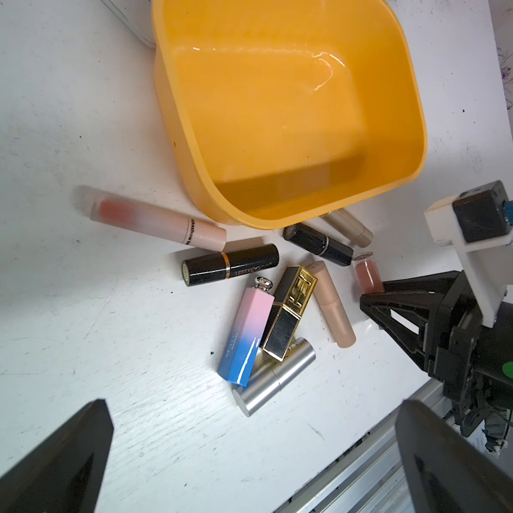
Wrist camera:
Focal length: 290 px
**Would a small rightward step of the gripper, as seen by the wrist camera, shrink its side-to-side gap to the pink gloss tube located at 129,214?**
no

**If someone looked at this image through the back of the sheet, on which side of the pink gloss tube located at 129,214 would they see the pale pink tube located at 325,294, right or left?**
left

